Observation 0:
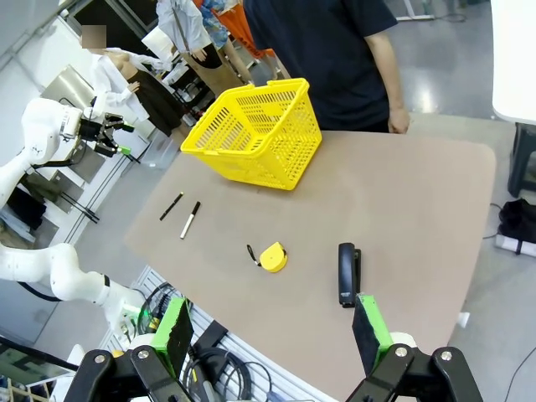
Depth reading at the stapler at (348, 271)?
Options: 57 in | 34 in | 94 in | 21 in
21 in
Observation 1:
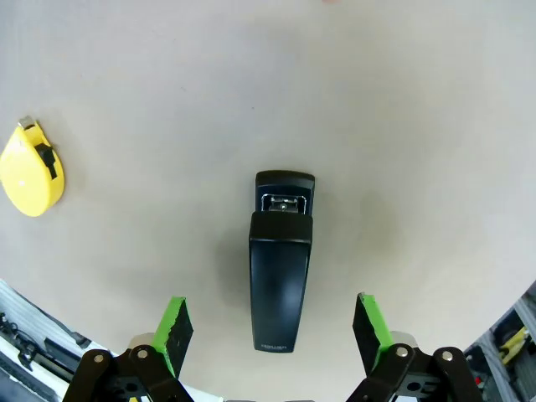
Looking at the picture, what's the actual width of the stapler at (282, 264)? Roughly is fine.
1 in
